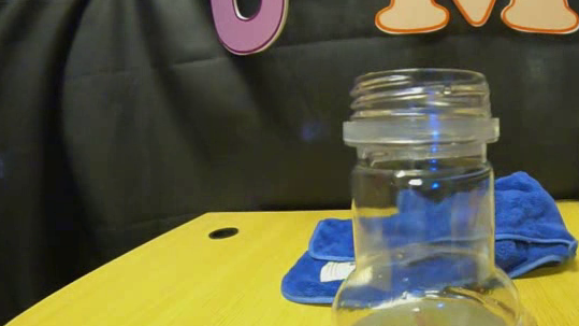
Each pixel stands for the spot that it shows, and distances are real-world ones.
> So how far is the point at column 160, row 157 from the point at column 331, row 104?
Roughly 41.6 cm.
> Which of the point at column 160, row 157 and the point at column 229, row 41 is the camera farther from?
The point at column 160, row 157.
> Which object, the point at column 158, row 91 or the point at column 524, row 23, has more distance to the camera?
The point at column 158, row 91.
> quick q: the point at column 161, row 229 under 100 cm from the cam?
Yes.
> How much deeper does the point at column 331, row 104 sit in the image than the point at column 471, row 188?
Roughly 50.3 cm.
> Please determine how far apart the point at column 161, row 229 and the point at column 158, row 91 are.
Roughly 34.9 cm.
